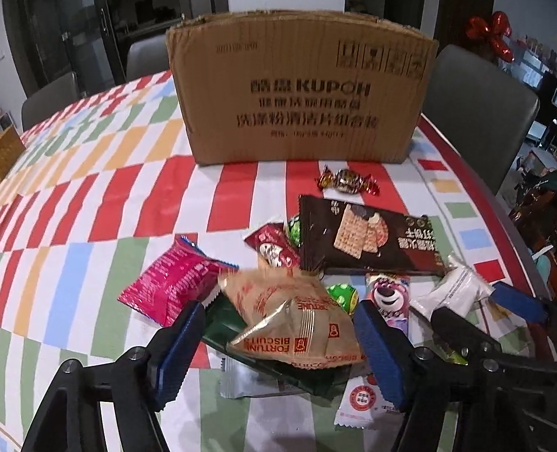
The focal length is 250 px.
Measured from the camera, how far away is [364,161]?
260 mm

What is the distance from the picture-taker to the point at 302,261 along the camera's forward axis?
16.2 centimetres

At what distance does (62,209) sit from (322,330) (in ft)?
1.102

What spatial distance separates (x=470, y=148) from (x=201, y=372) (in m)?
0.766

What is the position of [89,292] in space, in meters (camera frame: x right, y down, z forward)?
(-0.166, 0.056, 0.171)

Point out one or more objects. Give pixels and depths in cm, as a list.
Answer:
- tablecloth [76,213]: 23.1 cm
- cardboard box [302,90]: 19.3 cm
- biscuit packet [294,320]: 9.9 cm

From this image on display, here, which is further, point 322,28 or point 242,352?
point 322,28

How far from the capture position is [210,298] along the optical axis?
16.0 centimetres

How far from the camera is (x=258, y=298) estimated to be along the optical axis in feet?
0.368

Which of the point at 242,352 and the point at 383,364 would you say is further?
the point at 242,352

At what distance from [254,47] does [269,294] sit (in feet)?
0.583

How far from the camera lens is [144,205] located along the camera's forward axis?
23.1cm

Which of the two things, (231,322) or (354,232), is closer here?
(231,322)

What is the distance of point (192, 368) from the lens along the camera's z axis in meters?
0.140

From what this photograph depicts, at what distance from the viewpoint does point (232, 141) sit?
0.778 ft

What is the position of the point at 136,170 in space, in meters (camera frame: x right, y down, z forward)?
(-0.173, -0.070, 0.269)

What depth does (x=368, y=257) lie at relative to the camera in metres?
0.162

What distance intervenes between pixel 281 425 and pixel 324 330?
79mm
